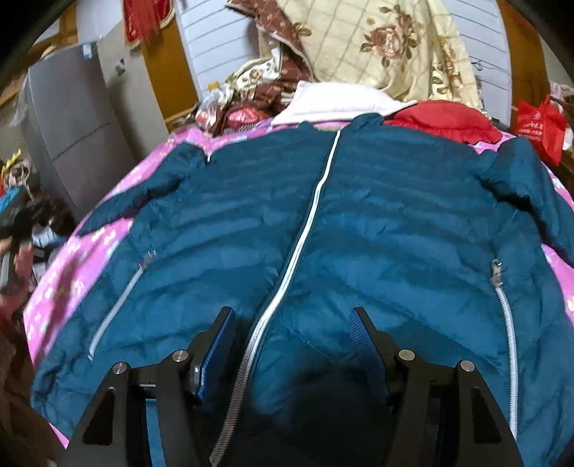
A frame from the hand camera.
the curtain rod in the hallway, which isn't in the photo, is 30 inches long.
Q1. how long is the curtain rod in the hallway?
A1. it's 30 inches long.

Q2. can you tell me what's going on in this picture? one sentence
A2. a dark teal jacket is spread out on a bed with a pink patterned cover, with a pile of fabrics behind it and two black gripper fingers in front.

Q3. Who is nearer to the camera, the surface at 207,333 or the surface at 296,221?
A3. surface at 207,333

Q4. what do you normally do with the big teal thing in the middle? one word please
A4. wear

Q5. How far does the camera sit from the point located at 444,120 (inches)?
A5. 14.8

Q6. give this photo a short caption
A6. jacket laid out on a bed

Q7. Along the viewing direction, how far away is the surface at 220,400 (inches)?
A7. 3.9

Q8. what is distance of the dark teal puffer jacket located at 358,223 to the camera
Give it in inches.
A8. 7.4

